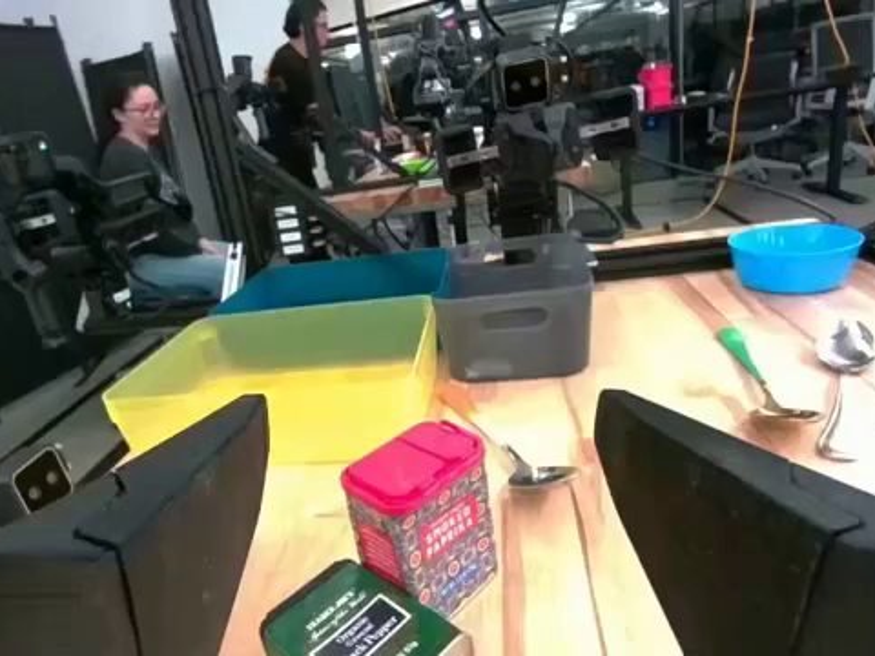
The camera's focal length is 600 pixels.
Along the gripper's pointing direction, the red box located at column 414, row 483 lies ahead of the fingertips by 13.3 centimeters.
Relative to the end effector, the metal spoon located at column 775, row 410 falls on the right.
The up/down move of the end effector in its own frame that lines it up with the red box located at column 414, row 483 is 10.8 centimeters down.
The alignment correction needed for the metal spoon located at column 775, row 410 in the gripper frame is 25.0 centimeters right and 14.0 centimeters down.
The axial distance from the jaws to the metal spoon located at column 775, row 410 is 25.8 centimeters.
